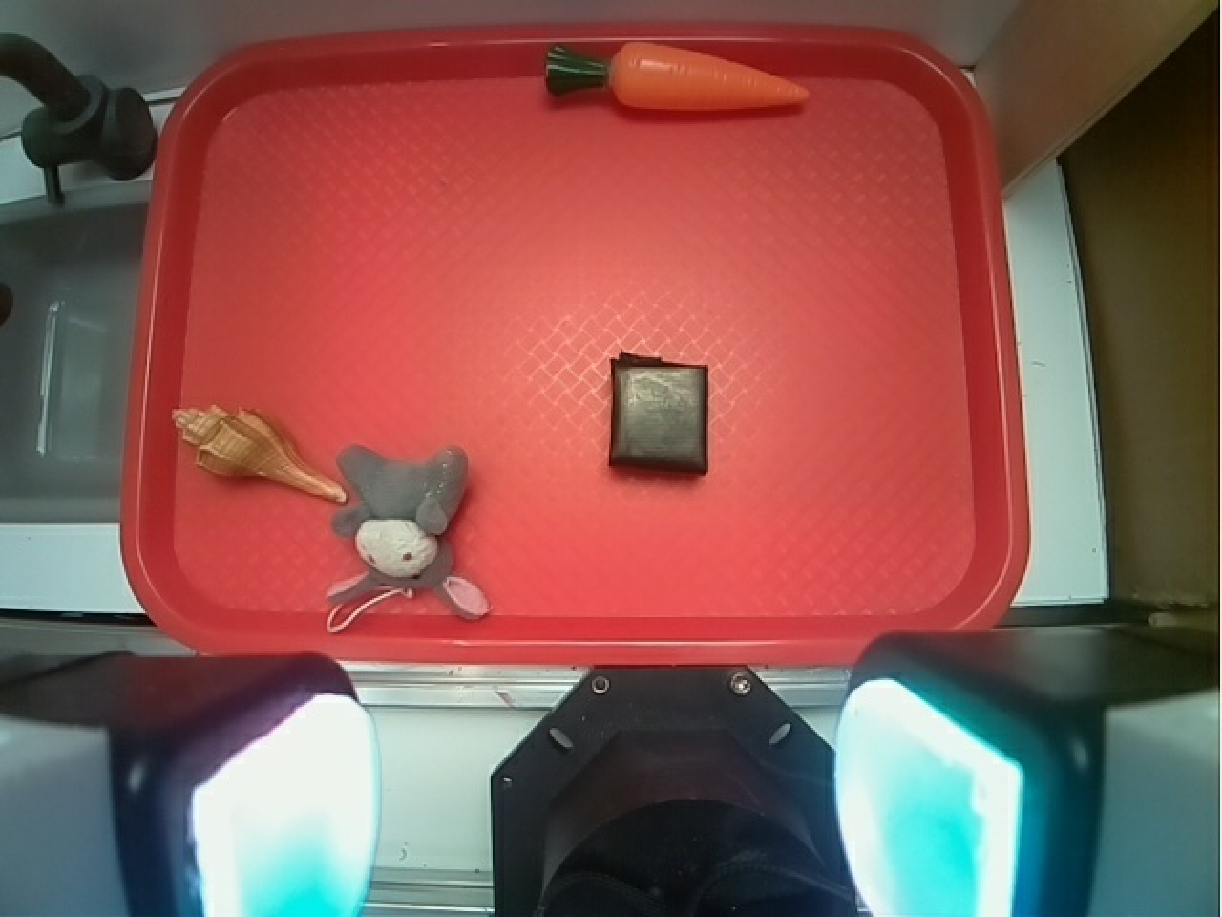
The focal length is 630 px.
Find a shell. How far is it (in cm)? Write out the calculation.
Position in the image: (249, 444)
Endpoints: (254, 476), (267, 422)
Size in pixels = √((267 − 254)² + (476 − 422)²) = 56 px
True size ≈ 2.6 cm
Distance = focal length × true size / size in pixels = 630 × 2.6 / 56 = 29.2 cm
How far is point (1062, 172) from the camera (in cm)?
30.8
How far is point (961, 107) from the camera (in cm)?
29.7
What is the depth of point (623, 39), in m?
0.31
